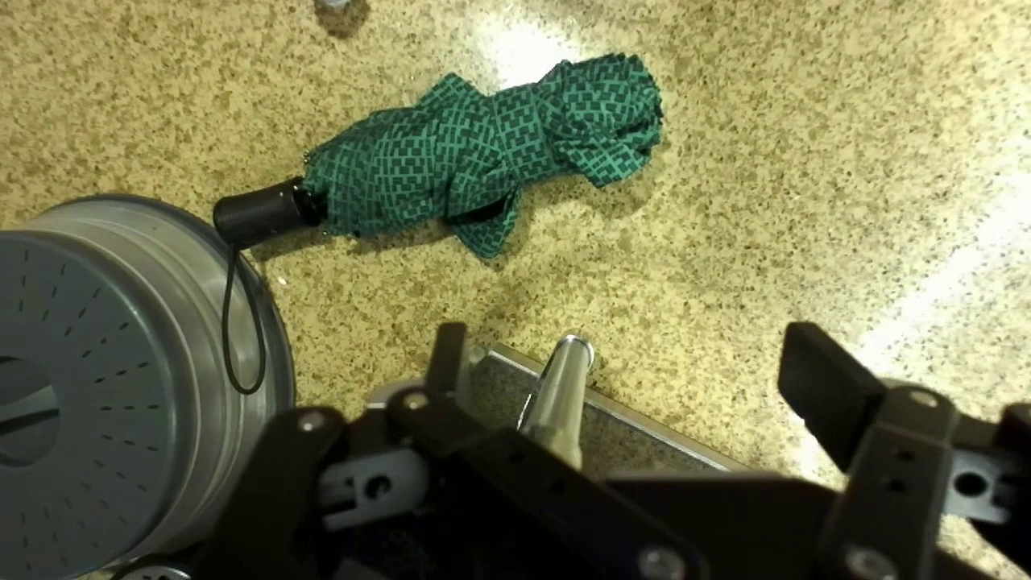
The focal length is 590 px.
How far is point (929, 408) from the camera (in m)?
0.115
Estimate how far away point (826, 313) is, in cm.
35.6
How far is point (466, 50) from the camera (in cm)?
37.6
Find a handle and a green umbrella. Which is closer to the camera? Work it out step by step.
Handle: pixel (262, 212), depth ≈ 36.3 cm
Green umbrella: pixel (419, 164), depth ≈ 32.5 cm
Depths: 32.5 < 36.3
Closer to the camera: green umbrella
